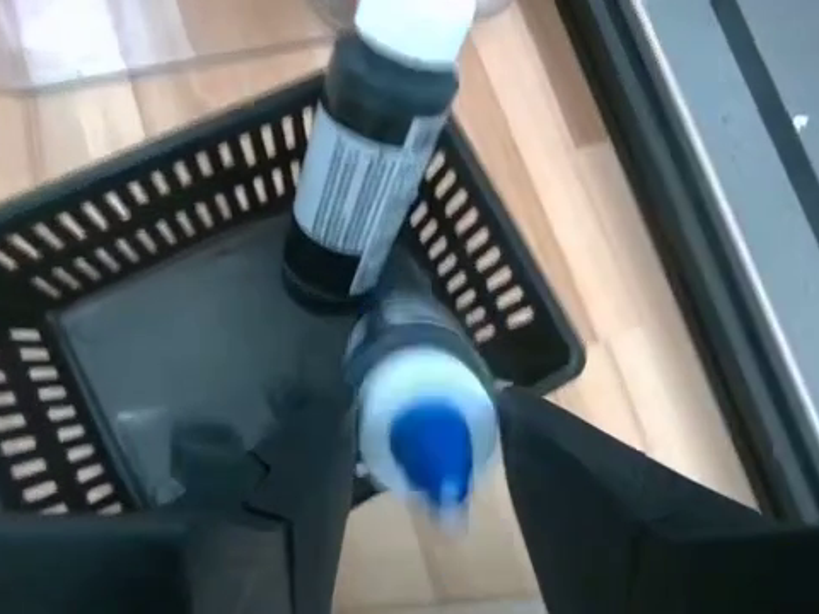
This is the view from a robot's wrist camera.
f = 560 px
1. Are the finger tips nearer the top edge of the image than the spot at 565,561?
Yes.
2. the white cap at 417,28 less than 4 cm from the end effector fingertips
No.
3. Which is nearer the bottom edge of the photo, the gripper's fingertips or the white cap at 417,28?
The gripper's fingertips are closer to the bottom edge than the white cap at 417,28.
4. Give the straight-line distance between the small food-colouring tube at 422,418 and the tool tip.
That's about 18 mm.
